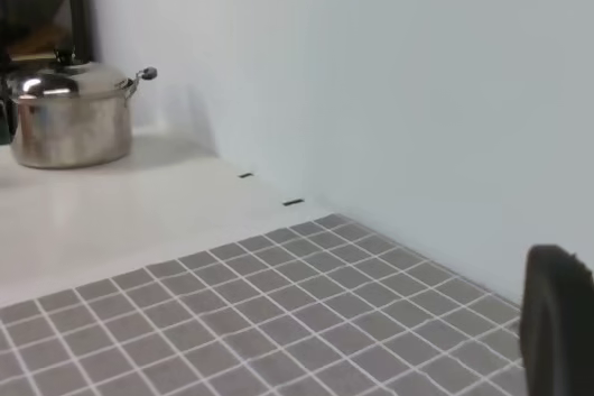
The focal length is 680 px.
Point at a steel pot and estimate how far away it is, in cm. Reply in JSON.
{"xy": [67, 118], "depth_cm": 113.2}
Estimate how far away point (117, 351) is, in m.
0.622
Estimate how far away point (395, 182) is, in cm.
85.3
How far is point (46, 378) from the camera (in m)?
0.580
